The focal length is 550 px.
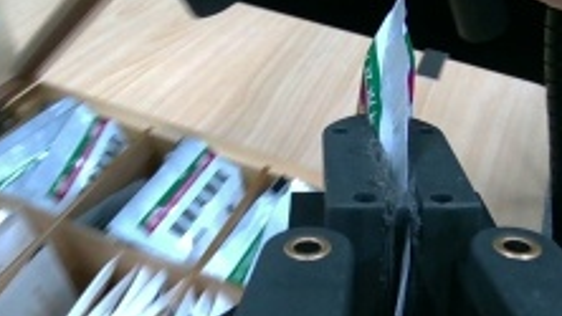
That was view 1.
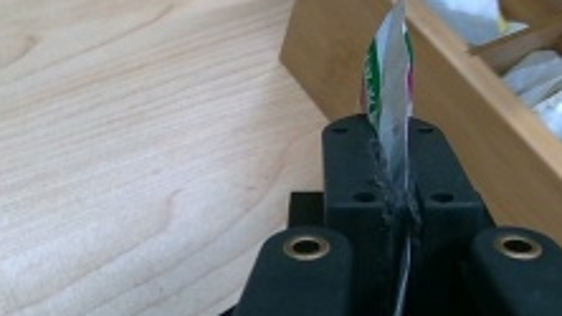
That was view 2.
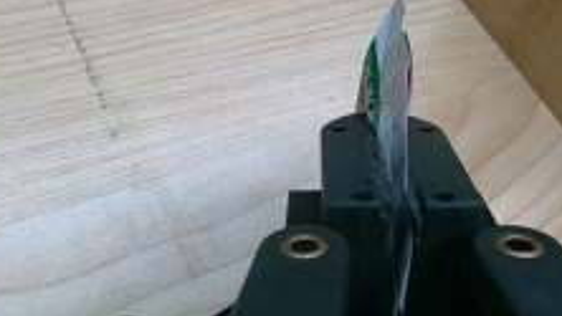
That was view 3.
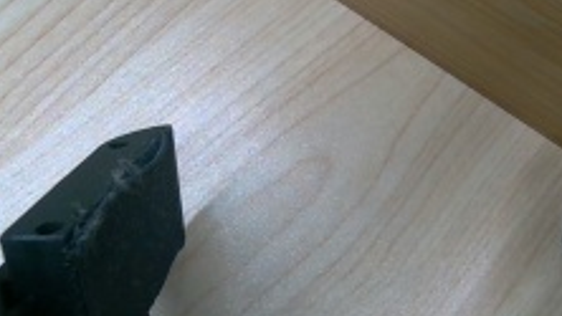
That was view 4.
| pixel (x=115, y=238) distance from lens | 2.8in. |
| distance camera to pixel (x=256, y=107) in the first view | 17.4in. |
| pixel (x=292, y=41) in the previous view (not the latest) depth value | 7.6in. |
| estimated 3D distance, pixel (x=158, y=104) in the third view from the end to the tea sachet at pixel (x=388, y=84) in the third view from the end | 6.1in. |
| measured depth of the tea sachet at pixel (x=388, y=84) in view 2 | 4.0in. |
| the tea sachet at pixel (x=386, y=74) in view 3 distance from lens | 4.1in. |
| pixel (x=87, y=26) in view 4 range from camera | 5.1in. |
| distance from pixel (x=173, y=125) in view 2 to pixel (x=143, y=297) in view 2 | 3.0in. |
